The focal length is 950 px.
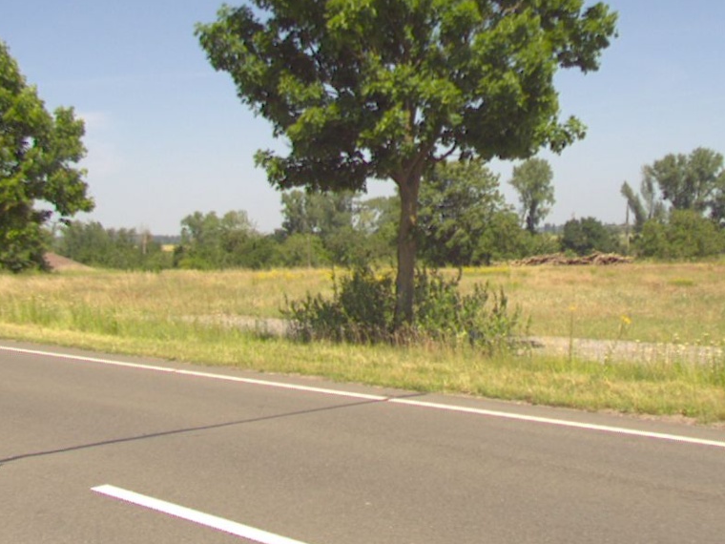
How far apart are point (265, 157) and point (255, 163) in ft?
0.63

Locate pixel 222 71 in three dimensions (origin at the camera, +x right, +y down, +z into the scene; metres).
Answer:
(-2.28, -3.21, 15.60)

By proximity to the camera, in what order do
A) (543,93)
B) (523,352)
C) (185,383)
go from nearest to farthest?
(185,383) → (523,352) → (543,93)

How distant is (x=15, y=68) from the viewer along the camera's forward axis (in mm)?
26174

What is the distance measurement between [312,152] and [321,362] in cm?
312

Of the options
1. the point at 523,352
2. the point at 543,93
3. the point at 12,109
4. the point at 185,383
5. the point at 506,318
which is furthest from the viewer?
the point at 12,109

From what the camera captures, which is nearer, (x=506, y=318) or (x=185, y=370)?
(x=185, y=370)

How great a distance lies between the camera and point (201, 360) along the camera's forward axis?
45.1 ft

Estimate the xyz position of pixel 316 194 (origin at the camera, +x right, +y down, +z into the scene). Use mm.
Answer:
(-814, -1365, 17178)

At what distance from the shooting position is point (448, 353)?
12.8 meters

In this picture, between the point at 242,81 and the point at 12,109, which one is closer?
the point at 242,81

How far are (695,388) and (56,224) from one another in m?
21.9

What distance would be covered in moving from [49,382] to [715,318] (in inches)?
703

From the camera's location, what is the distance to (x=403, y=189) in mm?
15276

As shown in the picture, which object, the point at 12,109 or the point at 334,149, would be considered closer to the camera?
the point at 334,149

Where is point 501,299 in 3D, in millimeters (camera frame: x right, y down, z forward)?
(2252, 425, 15330)

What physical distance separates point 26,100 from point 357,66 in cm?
1422

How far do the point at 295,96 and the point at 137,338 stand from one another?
6279mm

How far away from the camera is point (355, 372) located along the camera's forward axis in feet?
39.8

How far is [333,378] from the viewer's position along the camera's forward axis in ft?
38.4

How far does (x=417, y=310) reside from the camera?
48.8ft

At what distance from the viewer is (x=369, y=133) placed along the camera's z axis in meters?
14.6

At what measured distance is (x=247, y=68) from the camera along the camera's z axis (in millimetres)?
15302
